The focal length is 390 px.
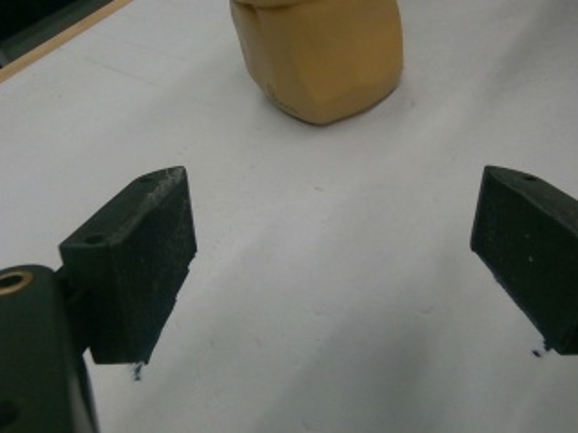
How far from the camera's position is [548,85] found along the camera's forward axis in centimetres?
17.2

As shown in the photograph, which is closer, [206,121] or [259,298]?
[259,298]

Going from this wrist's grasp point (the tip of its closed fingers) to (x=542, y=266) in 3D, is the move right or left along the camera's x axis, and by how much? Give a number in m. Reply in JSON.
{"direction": "right", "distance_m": 0.041}

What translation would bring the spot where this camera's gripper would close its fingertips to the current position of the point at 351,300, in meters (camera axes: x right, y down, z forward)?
(0.010, 0.034, 0.028)

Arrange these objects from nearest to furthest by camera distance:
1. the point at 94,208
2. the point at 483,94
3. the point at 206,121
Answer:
the point at 483,94 < the point at 94,208 < the point at 206,121

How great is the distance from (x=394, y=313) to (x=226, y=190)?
0.097 meters

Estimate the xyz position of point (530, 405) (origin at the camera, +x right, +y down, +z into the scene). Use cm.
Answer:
(6.6, 5.1, 10.2)

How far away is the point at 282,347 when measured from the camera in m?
0.132

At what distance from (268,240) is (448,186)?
0.076m

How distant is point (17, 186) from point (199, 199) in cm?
12.5

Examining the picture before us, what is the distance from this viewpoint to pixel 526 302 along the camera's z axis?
3.31 inches

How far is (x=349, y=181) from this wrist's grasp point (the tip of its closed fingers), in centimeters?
6.4

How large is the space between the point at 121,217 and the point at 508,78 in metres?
0.184

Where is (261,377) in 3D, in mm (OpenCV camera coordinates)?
(-9, 53, 128)

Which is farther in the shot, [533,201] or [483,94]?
[483,94]

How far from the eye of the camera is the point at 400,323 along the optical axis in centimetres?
12.6

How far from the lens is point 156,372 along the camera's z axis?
0.458ft

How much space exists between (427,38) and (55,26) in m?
1.646

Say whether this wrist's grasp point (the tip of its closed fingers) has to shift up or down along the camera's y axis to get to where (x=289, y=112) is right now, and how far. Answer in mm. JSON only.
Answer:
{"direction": "up", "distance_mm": 48}

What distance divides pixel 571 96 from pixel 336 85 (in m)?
0.104

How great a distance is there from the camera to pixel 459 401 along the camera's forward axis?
0.352 ft

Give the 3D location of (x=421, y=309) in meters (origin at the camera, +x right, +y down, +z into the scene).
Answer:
(0.044, 0.031, 0.126)

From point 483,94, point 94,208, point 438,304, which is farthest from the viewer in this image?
point 94,208

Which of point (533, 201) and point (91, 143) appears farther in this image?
point (91, 143)

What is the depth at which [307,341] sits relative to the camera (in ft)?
0.429

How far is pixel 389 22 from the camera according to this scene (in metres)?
0.174

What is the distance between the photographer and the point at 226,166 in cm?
19.7
